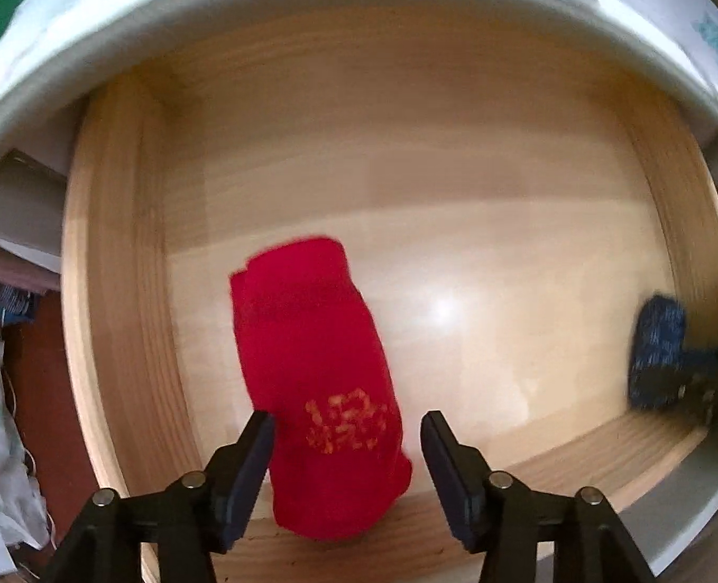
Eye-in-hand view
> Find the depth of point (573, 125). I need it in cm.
Approximately 19 cm.
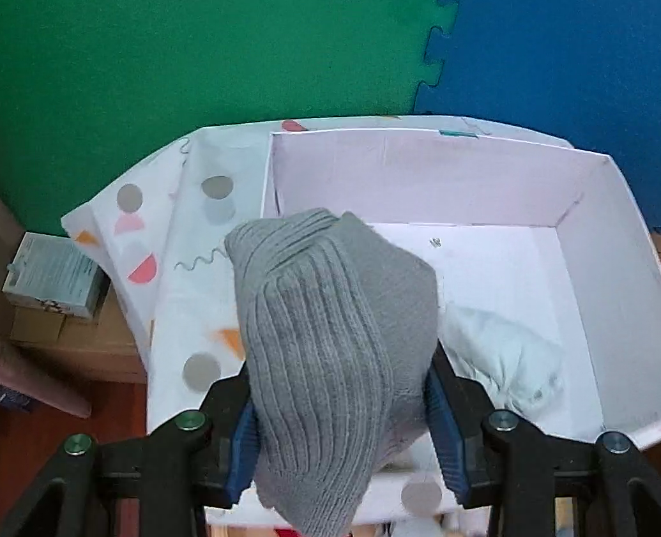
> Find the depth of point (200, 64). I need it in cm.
Approximately 37 cm.
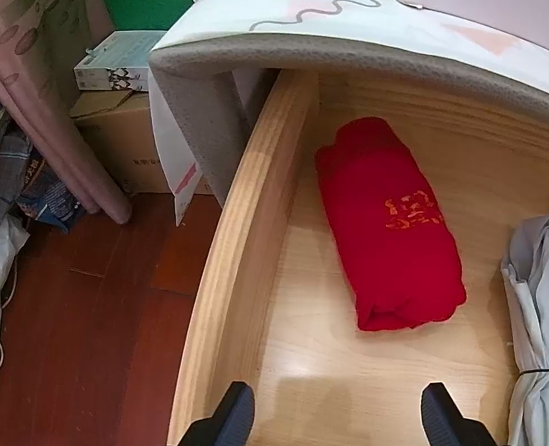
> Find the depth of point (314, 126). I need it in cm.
Approximately 26 cm.
